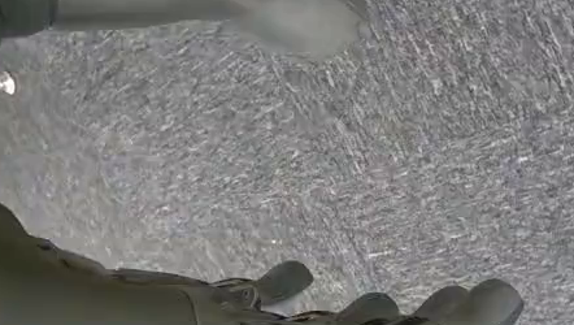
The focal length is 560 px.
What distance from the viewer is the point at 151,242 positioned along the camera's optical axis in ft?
4.005

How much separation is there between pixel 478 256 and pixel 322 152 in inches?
10.88

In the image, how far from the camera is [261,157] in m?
0.935

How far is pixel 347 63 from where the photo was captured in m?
0.769

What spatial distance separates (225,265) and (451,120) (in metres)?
0.576

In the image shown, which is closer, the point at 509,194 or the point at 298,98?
the point at 509,194

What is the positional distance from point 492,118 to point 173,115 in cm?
56.9

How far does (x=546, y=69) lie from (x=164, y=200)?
2.516 ft

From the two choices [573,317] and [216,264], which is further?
[216,264]

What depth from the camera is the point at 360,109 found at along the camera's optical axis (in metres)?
0.784

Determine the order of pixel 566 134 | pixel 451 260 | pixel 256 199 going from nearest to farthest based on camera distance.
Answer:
pixel 566 134 → pixel 451 260 → pixel 256 199

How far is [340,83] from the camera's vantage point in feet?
2.586

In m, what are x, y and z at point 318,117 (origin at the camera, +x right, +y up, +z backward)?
(0.049, 0.065, -0.833)

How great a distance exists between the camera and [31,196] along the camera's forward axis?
1.440 m

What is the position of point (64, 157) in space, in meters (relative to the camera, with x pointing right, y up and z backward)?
(-0.471, 0.007, -1.284)

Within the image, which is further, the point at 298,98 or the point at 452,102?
the point at 298,98

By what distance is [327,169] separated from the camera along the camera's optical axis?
859 millimetres

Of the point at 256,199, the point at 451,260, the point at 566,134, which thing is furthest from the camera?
the point at 256,199

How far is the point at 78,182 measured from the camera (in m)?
1.293

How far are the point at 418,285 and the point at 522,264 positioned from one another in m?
0.175

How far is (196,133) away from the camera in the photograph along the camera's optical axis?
1.007 m

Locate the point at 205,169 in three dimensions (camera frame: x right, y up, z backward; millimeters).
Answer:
(-140, -14, -1028)

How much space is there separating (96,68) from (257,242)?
0.437m
